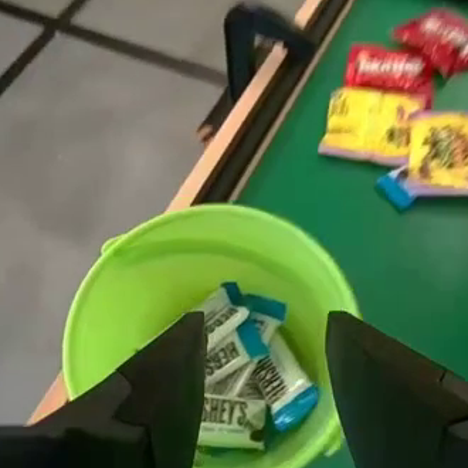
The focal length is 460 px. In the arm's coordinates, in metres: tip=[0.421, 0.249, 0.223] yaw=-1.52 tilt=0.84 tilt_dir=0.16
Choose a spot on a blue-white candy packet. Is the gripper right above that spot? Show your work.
Blue-white candy packet: pixel (288, 387)
Going straight down, the gripper lands at: (288, 429)
Gap right in the picture ~ 0.001 m
Gap up in the picture ~ 0.023 m
Picture right, in the arm's axes = (cos(yaw), sin(yaw)) = (cos(-1.52), sin(-1.52)) = (0.051, -0.999)
Picture up, in the arm's axes = (-sin(yaw), cos(yaw)) = (0.999, 0.051)
Move = gap right * picture right + gap up * picture up = 0.001 * (0.051, -0.999) + 0.023 * (0.999, 0.051) = (0.023, 0.000) m
Goal = tip + move = (0.421, 0.249) + (0.023, 0.000) = (0.444, 0.249) m
Length of the move = sqrt(0.023**2 + 0.000**2) = 0.023 m
Lined up (within 0.02 m)? 0.023 >= 0.02, so no
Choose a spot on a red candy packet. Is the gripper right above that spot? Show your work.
Red candy packet: pixel (458, 47)
Going straight down, the gripper lands at: (288, 429)
Gap right in the picture ~ 0.180 m
Gap up in the picture ~ 0.337 m
Picture right, in the arm's axes = (cos(yaw), sin(yaw)) = (cos(-1.52), sin(-1.52)) = (0.051, -0.999)
Picture up, in the arm's axes = (-sin(yaw), cos(yaw)) = (0.999, 0.051)
Move = gap right * picture right + gap up * picture up = 0.180 * (0.051, -0.999) + 0.337 * (0.999, 0.051) = (0.346, -0.163) m
Goal = tip + move = (0.421, 0.249) + (0.346, -0.163) = (0.767, 0.086) m
Length of the move = sqrt(0.346**2 + (-0.163)**2) = 0.382 m
Lined up (within 0.02 m)? 0.382 >= 0.02, so no
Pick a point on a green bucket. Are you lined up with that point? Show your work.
Green bucket: pixel (209, 244)
Going straight down, the gripper lands at: (288, 429)
Gap right in the picture ~ -0.041 m
Gap up in the picture ~ 0.102 m
Picture right, in the arm's axes = (cos(yaw), sin(yaw)) = (cos(-1.52), sin(-1.52)) = (0.051, -0.999)
Picture up, in the arm's axes = (-sin(yaw), cos(yaw)) = (0.999, 0.051)
Move = gap right * picture right + gap up * picture up = -0.041 * (0.051, -0.999) + 0.102 * (0.999, 0.051) = (0.100, 0.046) m
Goal = tip + move = (0.421, 0.249) + (0.100, 0.046) = (0.521, 0.295) m
Length of the move = sqrt(0.100**2 + 0.046**2) = 0.110 m
Lined up (within 0.02 m)? 0.110 >= 0.02, so no
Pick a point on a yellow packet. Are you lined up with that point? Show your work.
Yellow packet: pixel (366, 135)
Going straight down, the gripper lands at: (288, 429)
Gap right in the picture ~ 0.081 m
Gap up in the picture ~ 0.243 m
Picture right, in the arm's axes = (cos(yaw), sin(yaw)) = (cos(-1.52), sin(-1.52)) = (0.051, -0.999)
Picture up, in the arm's axes = (-sin(yaw), cos(yaw)) = (0.999, 0.051)
Move = gap right * picture right + gap up * picture up = 0.081 * (0.051, -0.999) + 0.243 * (0.999, 0.051) = (0.247, -0.069) m
Goal = tip + move = (0.421, 0.249) + (0.247, -0.069) = (0.668, 0.180) m
Length of the move = sqrt(0.247**2 + (-0.069)**2) = 0.256 m
Lined up (within 0.02 m)? 0.256 >= 0.02, so no
